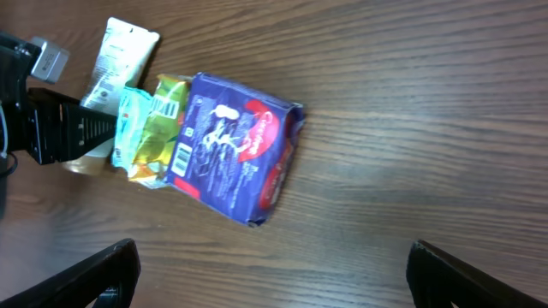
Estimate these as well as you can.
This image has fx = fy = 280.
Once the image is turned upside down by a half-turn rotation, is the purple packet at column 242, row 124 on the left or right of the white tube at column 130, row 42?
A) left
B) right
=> A
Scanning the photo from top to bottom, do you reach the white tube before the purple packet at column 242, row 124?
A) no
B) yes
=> B
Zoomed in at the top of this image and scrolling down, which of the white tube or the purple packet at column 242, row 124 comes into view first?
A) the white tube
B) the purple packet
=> A
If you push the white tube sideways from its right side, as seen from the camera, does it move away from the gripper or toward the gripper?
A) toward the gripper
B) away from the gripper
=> B
